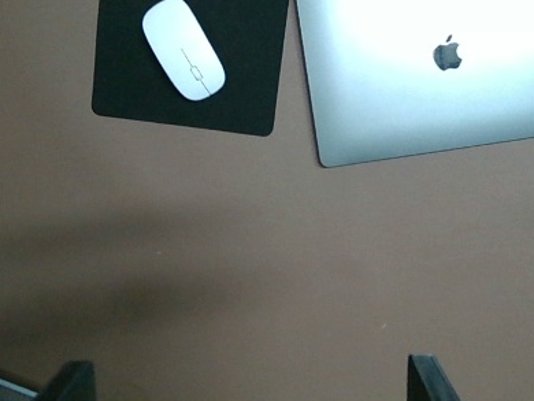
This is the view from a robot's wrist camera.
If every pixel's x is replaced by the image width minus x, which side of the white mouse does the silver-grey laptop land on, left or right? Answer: left
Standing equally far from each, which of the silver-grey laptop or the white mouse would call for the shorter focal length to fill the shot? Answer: the silver-grey laptop
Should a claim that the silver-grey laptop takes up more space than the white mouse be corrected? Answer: no
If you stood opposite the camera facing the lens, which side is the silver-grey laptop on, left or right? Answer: left
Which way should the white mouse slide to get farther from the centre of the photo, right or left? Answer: left
